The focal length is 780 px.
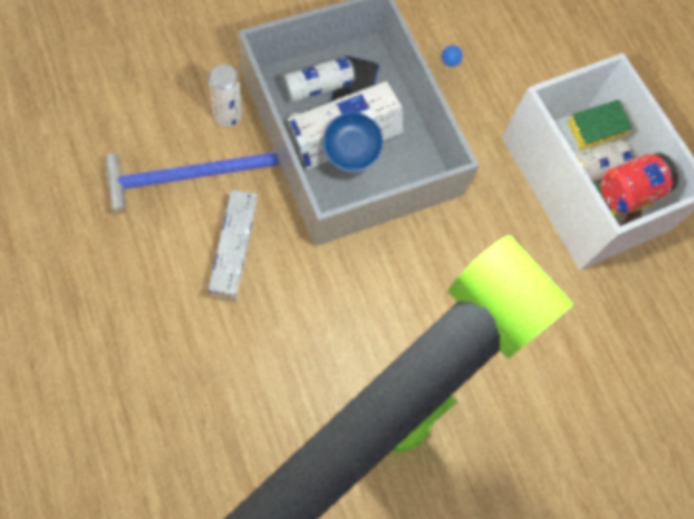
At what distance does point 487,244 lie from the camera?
1429mm

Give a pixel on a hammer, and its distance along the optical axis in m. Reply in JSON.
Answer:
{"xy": [175, 175], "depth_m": 1.399}

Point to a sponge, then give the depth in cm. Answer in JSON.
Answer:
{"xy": [599, 125], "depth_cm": 137.2}

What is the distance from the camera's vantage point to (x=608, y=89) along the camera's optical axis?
146.3cm

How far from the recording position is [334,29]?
1.504 metres

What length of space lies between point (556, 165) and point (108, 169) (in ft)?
2.619

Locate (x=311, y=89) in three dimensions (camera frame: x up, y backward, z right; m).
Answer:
(0.322, -1.458, -0.067)

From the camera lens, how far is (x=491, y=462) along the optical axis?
4.221 ft

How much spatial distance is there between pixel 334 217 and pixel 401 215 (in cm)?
17.2

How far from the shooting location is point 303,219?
1410 millimetres

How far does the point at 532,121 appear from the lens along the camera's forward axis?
1386 mm

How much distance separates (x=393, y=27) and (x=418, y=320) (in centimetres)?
56.5

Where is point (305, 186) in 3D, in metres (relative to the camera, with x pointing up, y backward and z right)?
(0.123, -1.306, -0.069)

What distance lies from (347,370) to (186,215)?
404 millimetres

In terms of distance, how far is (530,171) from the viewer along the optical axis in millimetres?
1460

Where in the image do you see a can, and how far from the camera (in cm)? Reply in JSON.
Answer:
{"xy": [225, 94], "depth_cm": 136.4}

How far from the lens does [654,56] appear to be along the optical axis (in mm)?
1615

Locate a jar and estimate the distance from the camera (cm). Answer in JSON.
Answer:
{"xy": [639, 182], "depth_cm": 129.0}
